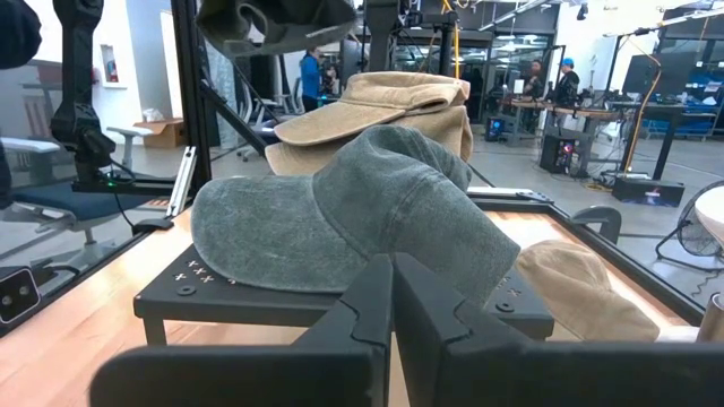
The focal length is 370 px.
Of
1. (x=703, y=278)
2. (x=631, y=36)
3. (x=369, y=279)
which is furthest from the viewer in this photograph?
(x=631, y=36)

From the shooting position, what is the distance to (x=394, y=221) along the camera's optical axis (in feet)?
0.62

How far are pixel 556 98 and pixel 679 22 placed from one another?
4.571 ft

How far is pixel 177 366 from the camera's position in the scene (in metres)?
0.03

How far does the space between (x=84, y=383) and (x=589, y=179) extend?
5097mm

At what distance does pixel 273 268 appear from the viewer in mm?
203

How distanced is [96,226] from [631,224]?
3.88 metres

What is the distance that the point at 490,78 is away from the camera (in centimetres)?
551.4

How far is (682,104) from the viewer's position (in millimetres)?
3680

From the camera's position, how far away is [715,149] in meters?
5.19

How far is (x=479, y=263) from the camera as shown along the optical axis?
0.562 ft

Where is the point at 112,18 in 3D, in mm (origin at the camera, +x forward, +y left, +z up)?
(4338, 2946, 2242)

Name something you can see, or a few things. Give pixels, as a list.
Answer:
- tan cap (373, 102)

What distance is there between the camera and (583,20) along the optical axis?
474.9cm

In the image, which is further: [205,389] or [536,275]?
[536,275]

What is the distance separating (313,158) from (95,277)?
33.5cm

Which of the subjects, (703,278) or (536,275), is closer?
(536,275)

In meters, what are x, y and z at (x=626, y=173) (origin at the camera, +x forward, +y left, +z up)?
(3.863, -2.843, 0.346)
